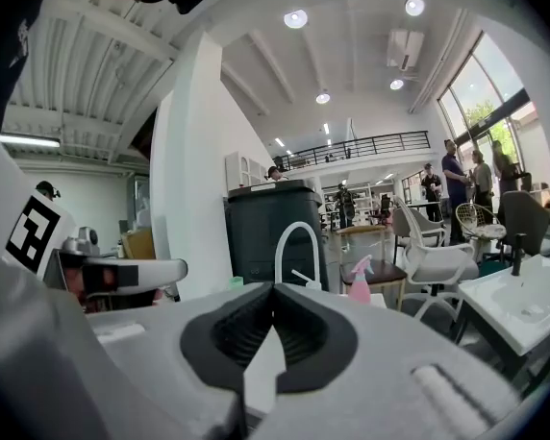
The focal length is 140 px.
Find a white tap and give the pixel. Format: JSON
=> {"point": [316, 257]}
